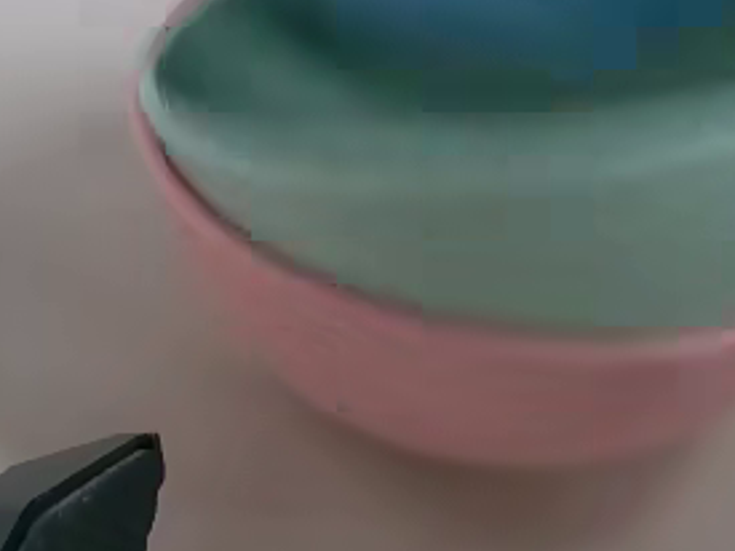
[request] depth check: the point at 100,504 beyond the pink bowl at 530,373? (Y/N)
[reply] N
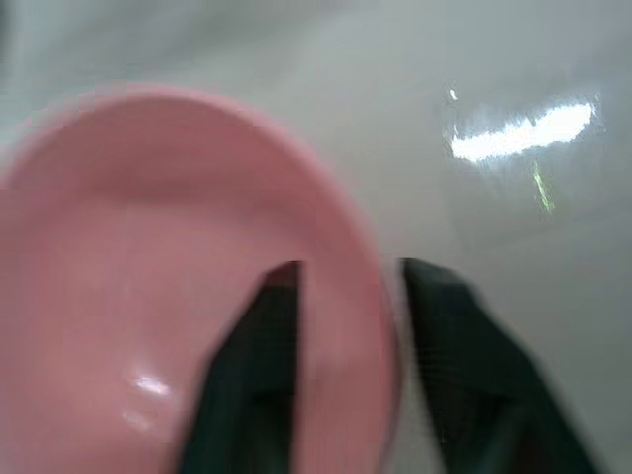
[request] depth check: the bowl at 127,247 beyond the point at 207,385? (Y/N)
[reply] Y
